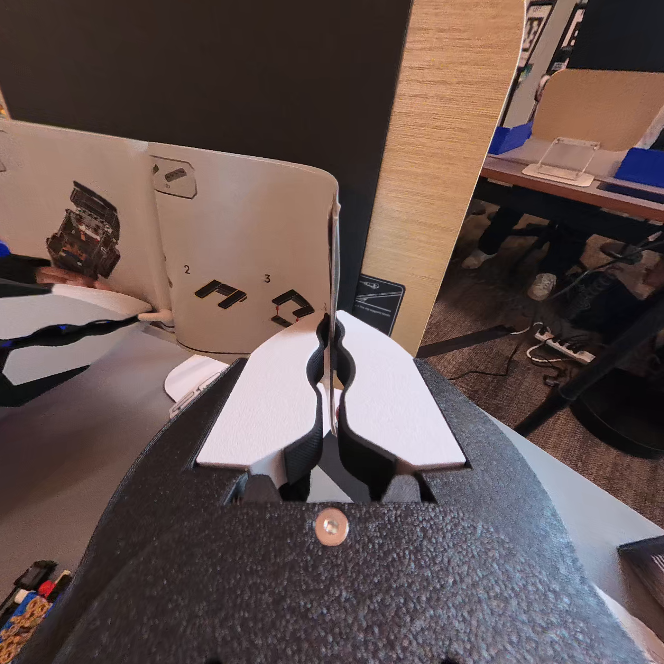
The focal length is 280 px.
### So which is further, the spot at (10, 212) or the power strip at (564, 350)? Reply in plain English.
Of the pair the spot at (10, 212) and the power strip at (564, 350), the one farther out is the power strip at (564, 350).

### How far off is the dark panel at (215, 72) from the wood-grain divider panel at (442, 180)? Reply in plain English.
From the wood-grain divider panel at (442, 180) to the dark panel at (215, 72) it is 12.3 centimetres.

### The dark panel at (215, 72) or the wood-grain divider panel at (442, 180): which one is farther away from the camera? Reply in plain English.
Of the dark panel at (215, 72) and the wood-grain divider panel at (442, 180), the one sitting further away is the dark panel.

